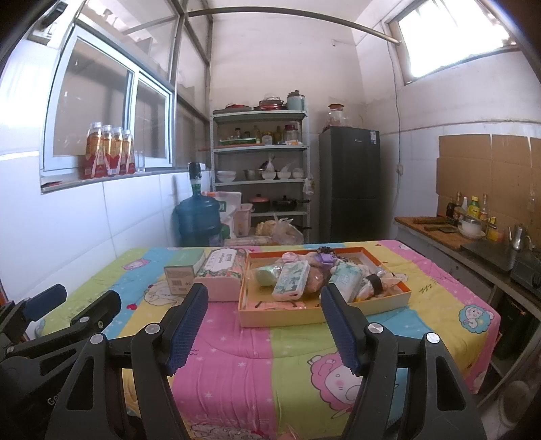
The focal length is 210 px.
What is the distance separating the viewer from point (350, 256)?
0.507 metres

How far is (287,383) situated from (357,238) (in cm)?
208.8

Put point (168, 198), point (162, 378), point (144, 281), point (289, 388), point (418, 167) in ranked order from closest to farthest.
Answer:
point (162, 378) < point (289, 388) < point (144, 281) < point (168, 198) < point (418, 167)

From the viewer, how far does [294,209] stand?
2.257 metres

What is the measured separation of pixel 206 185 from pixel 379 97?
220.9 centimetres

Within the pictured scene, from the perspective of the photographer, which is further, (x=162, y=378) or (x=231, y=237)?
(x=231, y=237)

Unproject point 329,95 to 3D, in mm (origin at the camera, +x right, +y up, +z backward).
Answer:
(794, 1704, -2135)

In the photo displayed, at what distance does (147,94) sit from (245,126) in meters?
1.484

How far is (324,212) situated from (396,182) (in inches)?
34.59

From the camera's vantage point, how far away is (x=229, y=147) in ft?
6.446

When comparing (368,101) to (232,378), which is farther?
(368,101)

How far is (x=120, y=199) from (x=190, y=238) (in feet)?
1.872

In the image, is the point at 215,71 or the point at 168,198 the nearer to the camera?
the point at 168,198

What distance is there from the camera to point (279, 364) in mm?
226

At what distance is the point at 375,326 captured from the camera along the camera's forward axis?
7.6 centimetres

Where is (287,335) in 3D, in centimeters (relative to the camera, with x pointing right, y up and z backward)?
(3.1, -15.1, -27.6)

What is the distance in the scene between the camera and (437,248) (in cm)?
78.1

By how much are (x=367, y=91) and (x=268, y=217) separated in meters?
2.105

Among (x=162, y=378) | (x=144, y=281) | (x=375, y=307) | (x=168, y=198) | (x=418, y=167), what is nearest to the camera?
(x=162, y=378)

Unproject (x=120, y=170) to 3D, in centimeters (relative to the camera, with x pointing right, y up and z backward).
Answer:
(-52.8, 22.3, -59.8)

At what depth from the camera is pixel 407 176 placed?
1.636 m

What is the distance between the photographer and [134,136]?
0.787 meters

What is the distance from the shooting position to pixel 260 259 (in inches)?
19.87
